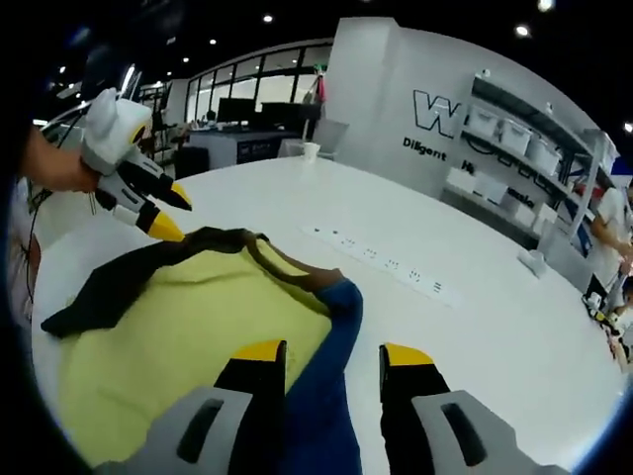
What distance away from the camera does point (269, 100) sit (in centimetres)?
318.3

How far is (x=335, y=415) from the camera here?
0.407ft

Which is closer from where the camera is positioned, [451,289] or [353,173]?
[451,289]

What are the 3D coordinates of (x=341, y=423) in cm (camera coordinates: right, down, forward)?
(1.0, 13.7, 12.0)

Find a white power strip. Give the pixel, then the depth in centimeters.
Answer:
(381, 262), 32.9 centimeters

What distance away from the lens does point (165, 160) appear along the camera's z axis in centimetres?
290.0

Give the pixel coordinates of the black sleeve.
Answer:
(119, 282)

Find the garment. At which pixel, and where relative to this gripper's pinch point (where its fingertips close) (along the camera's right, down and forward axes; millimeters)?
(188,327), offset (-154, 26, 40)

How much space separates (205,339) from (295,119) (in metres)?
2.77

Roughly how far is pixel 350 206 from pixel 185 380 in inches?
18.40

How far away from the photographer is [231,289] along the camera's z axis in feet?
0.73

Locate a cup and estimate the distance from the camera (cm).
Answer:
[310,150], 79.4 cm

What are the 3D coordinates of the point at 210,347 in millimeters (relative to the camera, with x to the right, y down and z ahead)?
(-112, 95, 158)

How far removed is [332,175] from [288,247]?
47.1 cm

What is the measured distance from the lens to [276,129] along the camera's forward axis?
216.3cm

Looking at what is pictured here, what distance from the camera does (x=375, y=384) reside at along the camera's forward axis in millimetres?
164

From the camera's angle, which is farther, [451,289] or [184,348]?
[451,289]

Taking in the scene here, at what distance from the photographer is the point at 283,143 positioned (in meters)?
2.07

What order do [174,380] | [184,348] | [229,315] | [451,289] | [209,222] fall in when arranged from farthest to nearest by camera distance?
1. [209,222]
2. [451,289]
3. [229,315]
4. [184,348]
5. [174,380]

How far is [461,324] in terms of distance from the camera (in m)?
0.24

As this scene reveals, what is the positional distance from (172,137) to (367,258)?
5.03m
